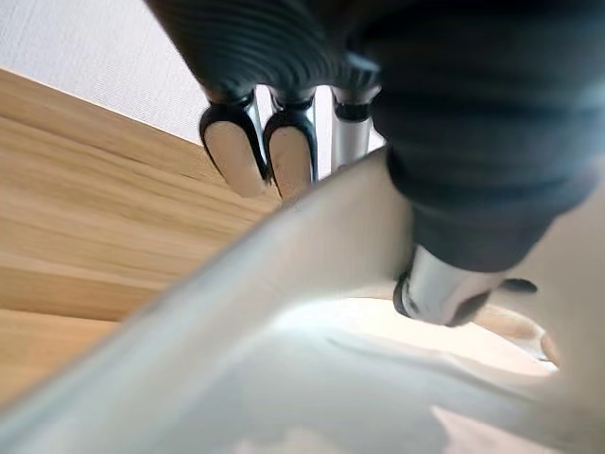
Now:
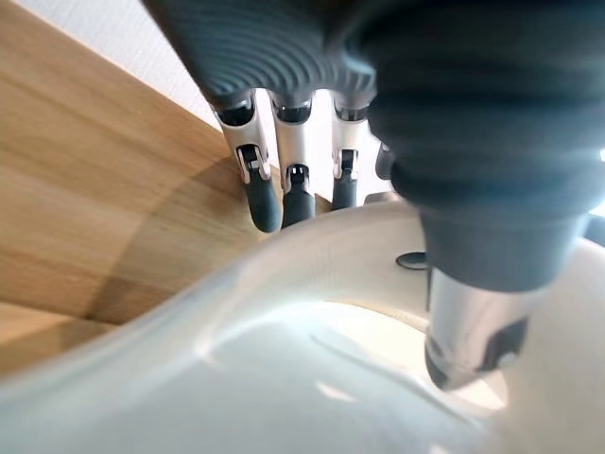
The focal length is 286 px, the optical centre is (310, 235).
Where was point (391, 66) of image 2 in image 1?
on the gripper
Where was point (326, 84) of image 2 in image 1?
on the gripper
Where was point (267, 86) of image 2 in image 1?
on the gripper
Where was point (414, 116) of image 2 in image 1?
on the gripper
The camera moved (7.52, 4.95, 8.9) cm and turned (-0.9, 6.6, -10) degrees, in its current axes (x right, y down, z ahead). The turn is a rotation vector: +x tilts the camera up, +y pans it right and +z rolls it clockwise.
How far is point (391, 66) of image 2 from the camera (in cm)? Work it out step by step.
Same point in image 1: it moves with the camera, so can't triangulate
Estimated depth ≈ 4.9 cm
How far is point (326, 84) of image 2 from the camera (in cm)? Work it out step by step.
Same point in image 1: it moves with the camera, so can't triangulate
Estimated depth ≈ 6.1 cm
